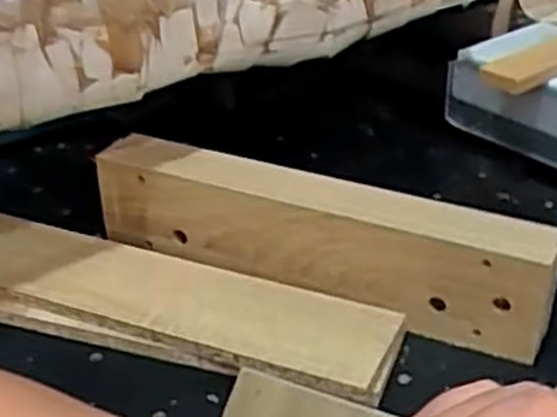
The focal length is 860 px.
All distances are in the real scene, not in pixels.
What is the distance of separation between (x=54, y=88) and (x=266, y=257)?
0.669 ft

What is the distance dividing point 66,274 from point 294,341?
0.656 ft

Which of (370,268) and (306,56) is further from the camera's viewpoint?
(306,56)

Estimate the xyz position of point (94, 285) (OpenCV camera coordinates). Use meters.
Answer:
(-0.143, 0.061, 0.682)

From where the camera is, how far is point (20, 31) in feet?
1.92

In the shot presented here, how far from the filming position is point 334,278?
667 millimetres

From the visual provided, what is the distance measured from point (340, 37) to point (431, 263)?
0.872ft

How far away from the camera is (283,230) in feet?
2.18

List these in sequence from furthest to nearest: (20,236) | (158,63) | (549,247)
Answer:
(20,236) → (158,63) → (549,247)

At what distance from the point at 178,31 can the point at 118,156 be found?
0.409 ft

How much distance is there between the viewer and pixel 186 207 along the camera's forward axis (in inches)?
27.50

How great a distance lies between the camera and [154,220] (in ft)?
2.38

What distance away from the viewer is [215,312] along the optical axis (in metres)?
0.64

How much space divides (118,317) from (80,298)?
37 mm

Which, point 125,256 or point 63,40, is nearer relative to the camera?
point 63,40

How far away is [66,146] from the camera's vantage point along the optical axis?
3.116 ft

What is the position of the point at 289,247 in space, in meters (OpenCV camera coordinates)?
(0.009, 0.031, 0.671)

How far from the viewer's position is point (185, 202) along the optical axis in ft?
2.28

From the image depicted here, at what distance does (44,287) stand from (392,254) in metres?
0.27

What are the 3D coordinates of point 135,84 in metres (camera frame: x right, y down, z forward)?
(-0.106, -0.093, 0.657)

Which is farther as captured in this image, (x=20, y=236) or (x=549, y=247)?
(x=20, y=236)

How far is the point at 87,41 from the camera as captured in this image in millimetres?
618

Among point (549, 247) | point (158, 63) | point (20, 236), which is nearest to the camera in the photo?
point (549, 247)
